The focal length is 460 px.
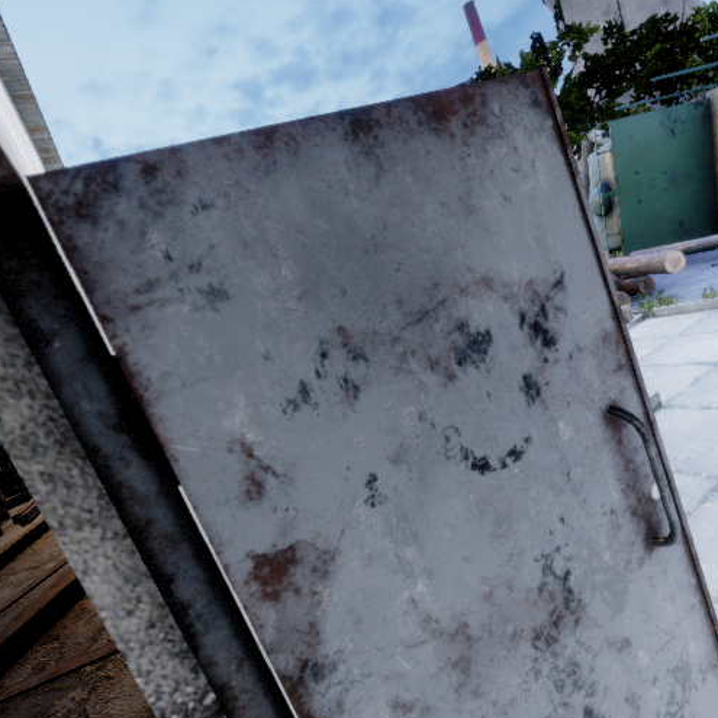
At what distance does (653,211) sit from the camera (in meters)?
11.4

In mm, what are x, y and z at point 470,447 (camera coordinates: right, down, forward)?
(256, 203, 1041)

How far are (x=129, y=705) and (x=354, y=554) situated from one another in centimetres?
310

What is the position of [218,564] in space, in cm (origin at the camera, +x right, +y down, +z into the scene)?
(-27, 40, 90)

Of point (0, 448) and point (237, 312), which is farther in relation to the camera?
point (0, 448)

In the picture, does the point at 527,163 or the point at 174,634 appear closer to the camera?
the point at 174,634

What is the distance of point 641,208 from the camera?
11.4 metres

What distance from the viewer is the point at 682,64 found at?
17.4m

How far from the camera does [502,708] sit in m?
1.04

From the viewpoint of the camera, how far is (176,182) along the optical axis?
2.72 feet

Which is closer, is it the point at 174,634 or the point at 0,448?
the point at 174,634

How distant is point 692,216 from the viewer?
446 inches

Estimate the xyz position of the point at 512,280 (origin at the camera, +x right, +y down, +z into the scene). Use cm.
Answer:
(37, -19, 112)

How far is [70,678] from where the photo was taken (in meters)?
3.57

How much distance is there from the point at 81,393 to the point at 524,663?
113 cm

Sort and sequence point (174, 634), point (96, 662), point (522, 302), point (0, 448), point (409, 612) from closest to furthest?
1. point (174, 634)
2. point (409, 612)
3. point (522, 302)
4. point (96, 662)
5. point (0, 448)

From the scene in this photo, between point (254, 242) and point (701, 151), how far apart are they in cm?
1412

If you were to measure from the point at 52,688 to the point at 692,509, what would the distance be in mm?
4716

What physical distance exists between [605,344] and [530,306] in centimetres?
28

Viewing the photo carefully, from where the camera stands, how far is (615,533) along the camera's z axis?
47.8 inches

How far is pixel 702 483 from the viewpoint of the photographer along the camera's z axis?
2897 mm

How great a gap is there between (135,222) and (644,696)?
5.62 feet

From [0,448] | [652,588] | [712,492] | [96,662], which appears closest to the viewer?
[652,588]
